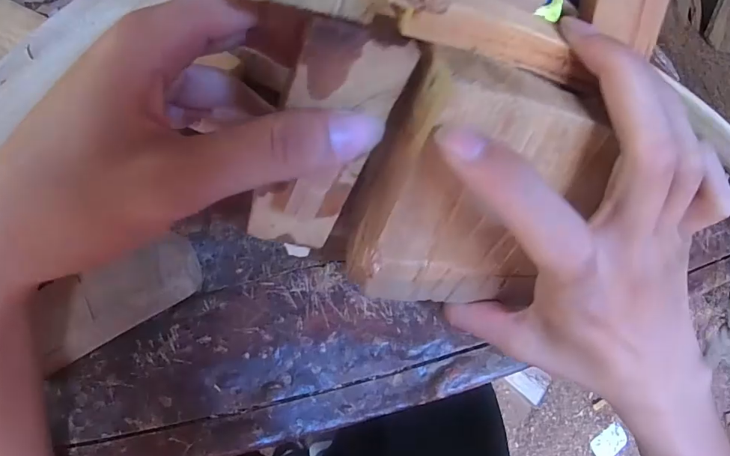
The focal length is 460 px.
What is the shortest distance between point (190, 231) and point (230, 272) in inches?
1.35

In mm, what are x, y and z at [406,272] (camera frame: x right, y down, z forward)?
(18, 19, 193)

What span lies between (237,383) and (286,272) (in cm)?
6.5

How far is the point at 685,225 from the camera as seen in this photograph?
0.486ft

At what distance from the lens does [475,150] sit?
125 mm

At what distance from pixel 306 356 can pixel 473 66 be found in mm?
167

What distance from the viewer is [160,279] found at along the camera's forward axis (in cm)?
21.0

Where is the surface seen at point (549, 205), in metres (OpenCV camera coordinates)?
(0.050, -0.007, 0.118)

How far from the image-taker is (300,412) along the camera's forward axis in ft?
0.74

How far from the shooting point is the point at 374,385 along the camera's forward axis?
0.24m

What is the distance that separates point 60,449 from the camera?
18.6cm

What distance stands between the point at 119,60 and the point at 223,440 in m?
0.18

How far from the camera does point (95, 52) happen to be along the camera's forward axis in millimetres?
114

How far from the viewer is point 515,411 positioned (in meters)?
1.06

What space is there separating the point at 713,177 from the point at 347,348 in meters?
0.19

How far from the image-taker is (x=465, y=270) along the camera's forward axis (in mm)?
199

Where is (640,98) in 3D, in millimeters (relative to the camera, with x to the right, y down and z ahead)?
(84, -43, 120)
